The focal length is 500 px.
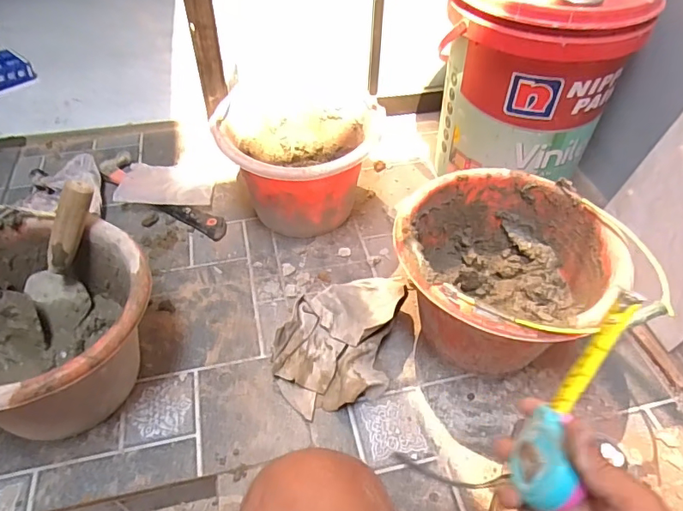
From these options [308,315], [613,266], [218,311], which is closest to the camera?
[613,266]

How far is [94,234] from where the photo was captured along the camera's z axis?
64.8 centimetres

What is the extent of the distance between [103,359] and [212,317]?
10.27 inches

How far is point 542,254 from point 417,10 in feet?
2.041

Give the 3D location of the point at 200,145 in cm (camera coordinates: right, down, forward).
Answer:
(-32.4, -25.3, 113.6)

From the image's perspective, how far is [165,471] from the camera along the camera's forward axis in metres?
0.619

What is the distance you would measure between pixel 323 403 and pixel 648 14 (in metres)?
0.703

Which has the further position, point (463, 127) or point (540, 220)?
point (463, 127)

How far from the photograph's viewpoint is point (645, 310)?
0.535 metres

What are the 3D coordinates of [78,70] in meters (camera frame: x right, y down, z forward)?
(-0.696, -0.489, 1.311)

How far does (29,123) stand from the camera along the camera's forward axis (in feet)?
3.797

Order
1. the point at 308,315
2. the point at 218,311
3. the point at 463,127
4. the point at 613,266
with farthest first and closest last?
the point at 463,127 > the point at 218,311 > the point at 308,315 > the point at 613,266

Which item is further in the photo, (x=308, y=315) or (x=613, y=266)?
(x=308, y=315)

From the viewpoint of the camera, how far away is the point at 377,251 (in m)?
0.879

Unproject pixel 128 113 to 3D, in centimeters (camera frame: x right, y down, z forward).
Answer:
(-51.4, -34.2, 119.5)

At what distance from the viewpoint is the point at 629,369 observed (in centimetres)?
71.5

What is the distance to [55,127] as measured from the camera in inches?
45.67

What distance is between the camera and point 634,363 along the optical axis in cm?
72.0

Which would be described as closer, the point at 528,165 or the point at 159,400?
the point at 159,400

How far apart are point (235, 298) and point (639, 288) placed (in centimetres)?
57.4

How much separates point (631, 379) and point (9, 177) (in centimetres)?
122.1

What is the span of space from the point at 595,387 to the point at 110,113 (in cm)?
117.0

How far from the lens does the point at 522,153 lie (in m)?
0.846
